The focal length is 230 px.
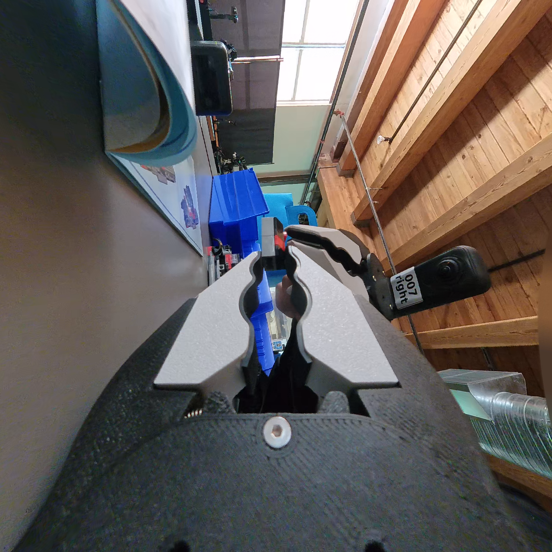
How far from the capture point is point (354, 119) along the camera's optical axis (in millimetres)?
4286

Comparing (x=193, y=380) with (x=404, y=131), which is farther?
(x=404, y=131)

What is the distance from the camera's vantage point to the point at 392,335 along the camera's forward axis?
0.078 meters

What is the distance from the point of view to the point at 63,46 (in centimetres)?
7.4

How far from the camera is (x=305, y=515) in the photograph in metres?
0.040

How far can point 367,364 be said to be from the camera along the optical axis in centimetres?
6.9

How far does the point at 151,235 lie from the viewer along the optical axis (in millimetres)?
128

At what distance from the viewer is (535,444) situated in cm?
140.9

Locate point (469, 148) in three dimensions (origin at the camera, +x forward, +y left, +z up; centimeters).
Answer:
(250.7, -209.9, 137.7)

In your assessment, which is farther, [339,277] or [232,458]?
[339,277]

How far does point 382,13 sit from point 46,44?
479.3cm

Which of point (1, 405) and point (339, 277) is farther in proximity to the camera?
point (339, 277)

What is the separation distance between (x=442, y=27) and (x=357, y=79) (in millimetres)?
1317

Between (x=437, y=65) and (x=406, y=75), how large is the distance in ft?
2.217

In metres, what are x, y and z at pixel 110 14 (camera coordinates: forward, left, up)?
(0.094, 0.067, 0.106)

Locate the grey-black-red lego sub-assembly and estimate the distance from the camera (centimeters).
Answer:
[270, 243], 14.0 centimeters

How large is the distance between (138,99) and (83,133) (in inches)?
0.87

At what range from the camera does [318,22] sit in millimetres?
3118
